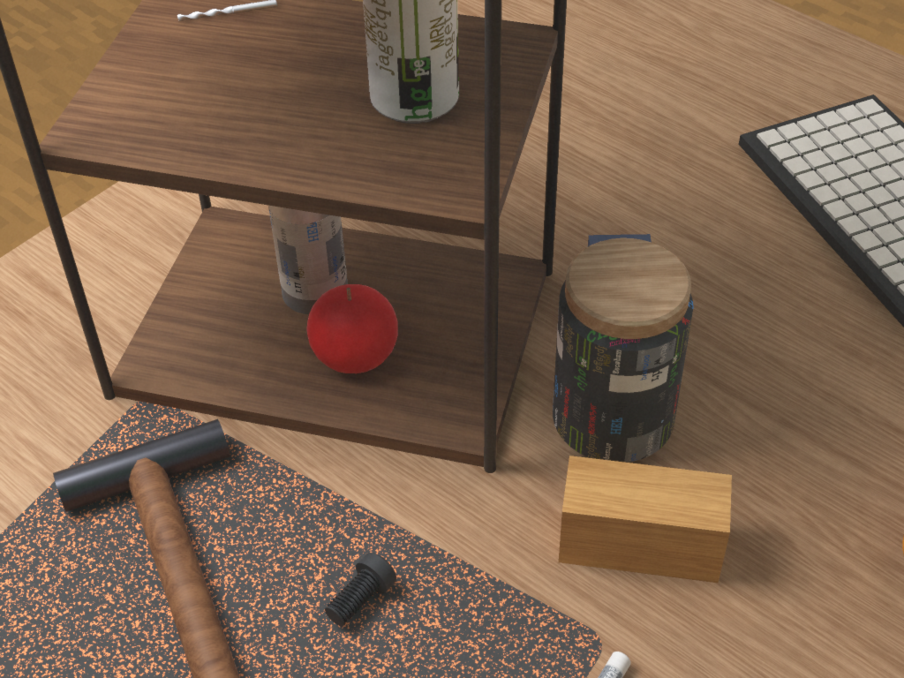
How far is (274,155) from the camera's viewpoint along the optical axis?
78.2 cm

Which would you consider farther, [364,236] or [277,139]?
[364,236]

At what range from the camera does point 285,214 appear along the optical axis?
0.912 m

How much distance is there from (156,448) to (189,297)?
5.97 inches

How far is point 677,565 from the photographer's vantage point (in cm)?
83.1

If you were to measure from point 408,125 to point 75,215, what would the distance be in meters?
0.389

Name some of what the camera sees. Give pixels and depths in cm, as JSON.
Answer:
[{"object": "block", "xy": [645, 519], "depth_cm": 80.5}, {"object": "jar", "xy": [621, 349], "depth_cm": 81.4}]

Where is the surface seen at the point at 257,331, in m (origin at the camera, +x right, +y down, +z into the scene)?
(-0.139, -0.005, 0.971)

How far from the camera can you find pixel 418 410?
36.18 inches

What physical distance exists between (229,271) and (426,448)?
0.223m

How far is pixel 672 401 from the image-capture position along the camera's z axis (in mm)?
872

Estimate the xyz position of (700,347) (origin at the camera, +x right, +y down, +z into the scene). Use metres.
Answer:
(0.177, 0.006, 0.970)

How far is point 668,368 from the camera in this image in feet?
2.750

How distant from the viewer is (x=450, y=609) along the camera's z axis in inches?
32.60

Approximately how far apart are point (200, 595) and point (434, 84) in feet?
1.086

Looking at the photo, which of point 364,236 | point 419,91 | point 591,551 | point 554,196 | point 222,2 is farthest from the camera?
point 364,236

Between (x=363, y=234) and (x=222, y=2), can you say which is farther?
(x=363, y=234)

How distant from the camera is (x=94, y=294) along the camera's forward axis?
1.016m
